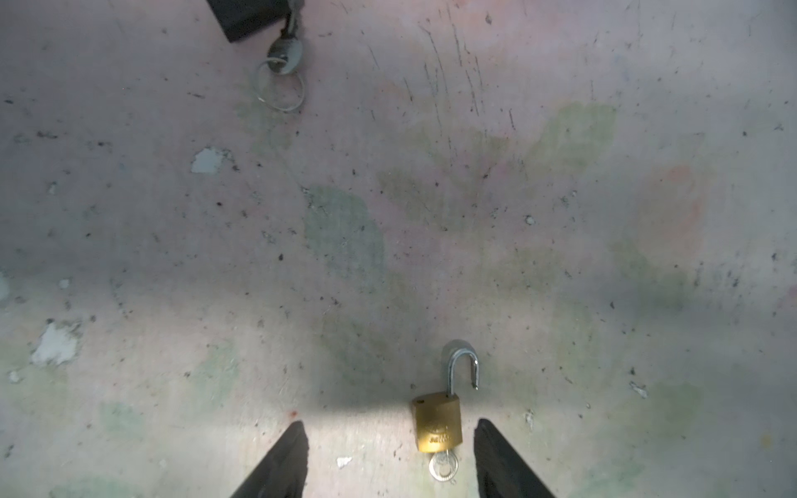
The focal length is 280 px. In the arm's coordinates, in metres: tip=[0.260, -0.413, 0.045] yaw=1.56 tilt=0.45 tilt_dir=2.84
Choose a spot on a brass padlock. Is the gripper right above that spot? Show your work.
Brass padlock: at (438, 424)
Spot straight below the gripper: (375, 388)
Offset right in the image ~ 0.027 m
Offset up in the image ~ -0.013 m
Image right, in the arm's axes = (cos(yaw), sin(yaw)) = (cos(1.56), sin(1.56)) = (0.011, 1.000)
Image up, in the arm's axes = (-sin(yaw), cos(yaw)) = (-1.000, 0.011)
Move = offset right * image right + offset up * image up = 0.027 * (0.011, 1.000) + (-0.013) * (-1.000, 0.011) = (0.013, 0.027) m
Goal = tip + move = (0.260, -0.413) + (0.013, 0.027) = (0.273, -0.386) m
Distance to move = sqrt(0.013**2 + 0.027**2) = 0.030 m
Lined up (within 0.02 m)? 0.030 >= 0.02, so no
